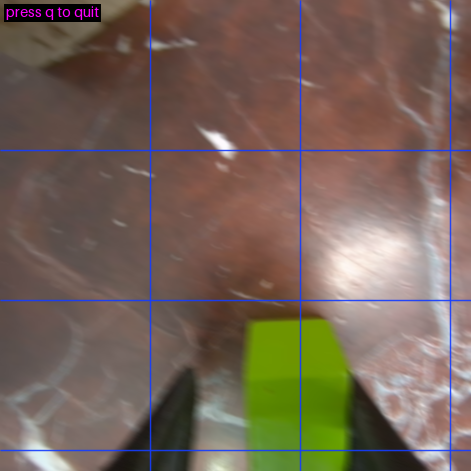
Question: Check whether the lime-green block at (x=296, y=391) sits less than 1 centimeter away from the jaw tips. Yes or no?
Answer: No

